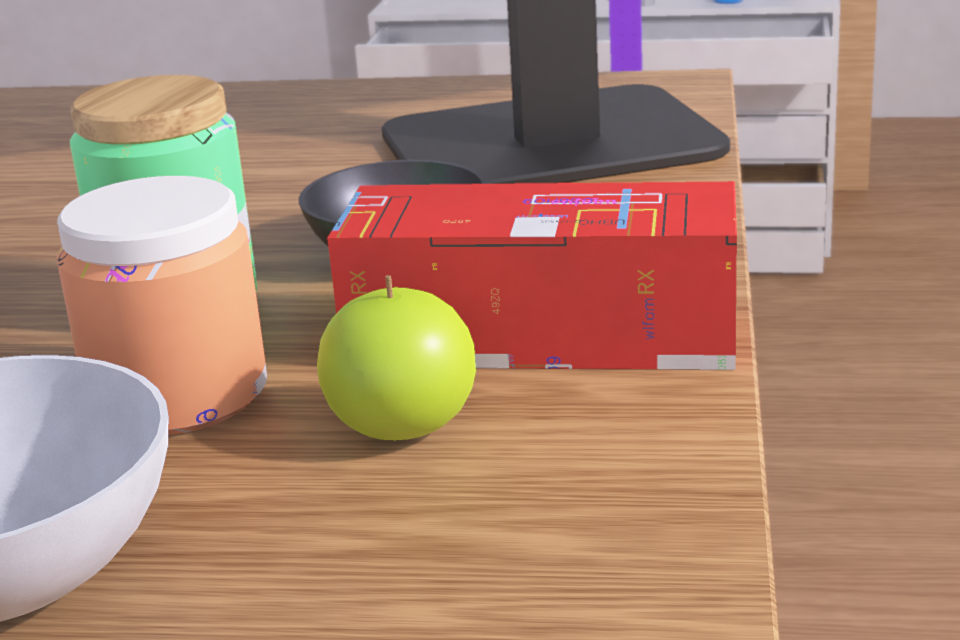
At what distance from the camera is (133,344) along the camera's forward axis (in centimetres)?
67.8

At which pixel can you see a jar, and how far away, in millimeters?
(166, 292), 669 millimeters

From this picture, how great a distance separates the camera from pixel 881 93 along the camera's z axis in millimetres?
3452

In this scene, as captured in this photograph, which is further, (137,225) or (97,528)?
(137,225)

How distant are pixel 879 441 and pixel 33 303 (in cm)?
153.9

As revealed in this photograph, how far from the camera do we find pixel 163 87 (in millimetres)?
801

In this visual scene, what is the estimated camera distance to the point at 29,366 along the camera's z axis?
0.650m

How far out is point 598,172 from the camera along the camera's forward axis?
985 millimetres

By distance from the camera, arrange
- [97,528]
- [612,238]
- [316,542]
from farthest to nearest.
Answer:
[612,238] → [316,542] → [97,528]

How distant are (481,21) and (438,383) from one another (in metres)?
2.305

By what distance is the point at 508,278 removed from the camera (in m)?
0.723

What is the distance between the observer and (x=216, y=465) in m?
0.675

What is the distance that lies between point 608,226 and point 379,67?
1921 mm

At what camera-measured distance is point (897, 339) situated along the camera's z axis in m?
2.431

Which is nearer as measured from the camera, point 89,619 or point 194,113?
point 89,619

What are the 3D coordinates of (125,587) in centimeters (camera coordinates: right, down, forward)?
(-14.1, 10.6, 59.2)

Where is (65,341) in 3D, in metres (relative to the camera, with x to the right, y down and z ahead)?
(-0.224, 0.012, 0.808)

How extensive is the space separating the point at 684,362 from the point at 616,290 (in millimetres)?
50

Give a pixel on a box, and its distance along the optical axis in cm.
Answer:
[557,268], 71.7 cm
